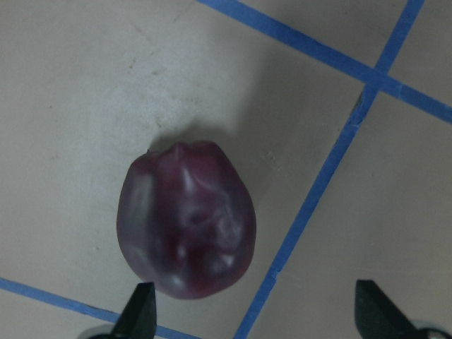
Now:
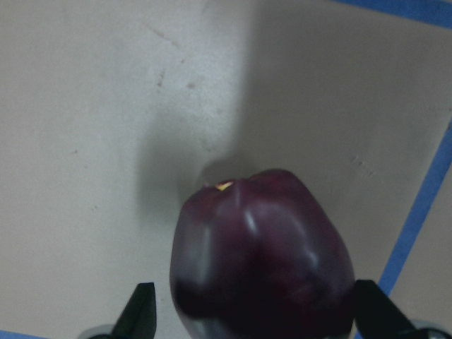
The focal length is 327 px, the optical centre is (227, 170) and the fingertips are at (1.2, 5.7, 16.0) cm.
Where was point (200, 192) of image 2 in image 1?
[147, 153]
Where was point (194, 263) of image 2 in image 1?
[137, 203]
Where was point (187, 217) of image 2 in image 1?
[135, 170]
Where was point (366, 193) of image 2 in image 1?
[274, 181]
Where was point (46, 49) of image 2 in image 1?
[46, 20]
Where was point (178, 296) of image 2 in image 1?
[121, 230]
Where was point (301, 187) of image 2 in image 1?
[224, 156]
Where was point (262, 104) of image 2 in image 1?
[206, 99]
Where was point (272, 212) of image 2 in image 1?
[201, 167]
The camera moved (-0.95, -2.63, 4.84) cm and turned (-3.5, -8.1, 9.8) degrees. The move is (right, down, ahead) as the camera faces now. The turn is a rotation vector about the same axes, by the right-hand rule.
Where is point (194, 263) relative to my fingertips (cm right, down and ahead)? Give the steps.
In image 1: (137, 203)
Lens distortion: small
Without the rotation = (137, 203) rotated by (3.5, 8.1, -9.8) degrees = (190, 193)
Parallax in y = 193 - 263 = -70 px
Pixels from centre = 193 - 170 = 23 px
Depth = (focal length * move down - pixels from centre * move ahead) / parallax = (327 * (-2.63) - 23 * 4.84) / (-70) = (-860.01 - 111.32) / (-70) = -971.33 / (-70) = 13.9 cm
Right of the camera = (x - centre x) * depth / focal length = (194 - 227) * 13.9 / 327 = -1.4 cm
Down from the camera = (y - centre y) * depth / focal length = (263 - 170) * 13.9 / 327 = 4.0 cm
Offset = (right, down, depth) - fingertips = (-1.4, 4.0, 13.9) - (1.2, 5.7, 16.0) = (-2.6, -1.7, -2.1) cm
Is that point where the fingertips would close? no
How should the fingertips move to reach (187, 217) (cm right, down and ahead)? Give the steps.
In image 1: (135, 170)
Lens distortion: small
Without the rotation = (135, 170) rotated by (3.5, 8.1, -9.8) degrees = (183, 162)
Parallax in y = 162 - 217 = -55 px
Pixels from centre = 162 - 170 = -8 px
Depth = (focal length * move down - pixels from centre * move ahead) / parallax = (327 * (-2.63) - (-8) * 4.84) / (-55) = (-860.01 - (-38.72)) / (-55) = -821.29 / (-55) = 14.9 cm
Right of the camera = (x - centre x) * depth / focal length = (187 - 227) * 14.9 / 327 = -1.8 cm
Down from the camera = (y - centre y) * depth / focal length = (217 - 170) * 14.9 / 327 = 2.1 cm
Offset = (right, down, depth) - fingertips = (-1.8, 2.1, 14.9) - (1.2, 5.7, 16.0) = (-3.0, -3.6, -1.1) cm
Is that point where the fingertips would close? no
